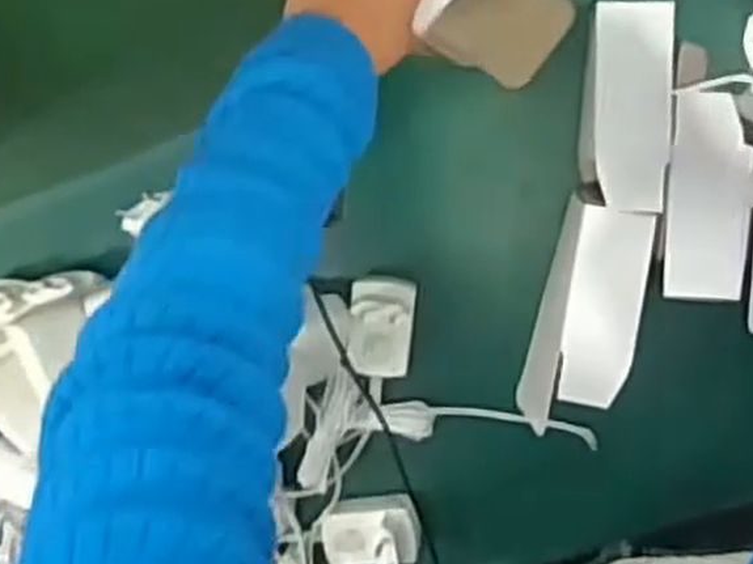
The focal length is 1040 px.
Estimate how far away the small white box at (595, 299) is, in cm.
62.6
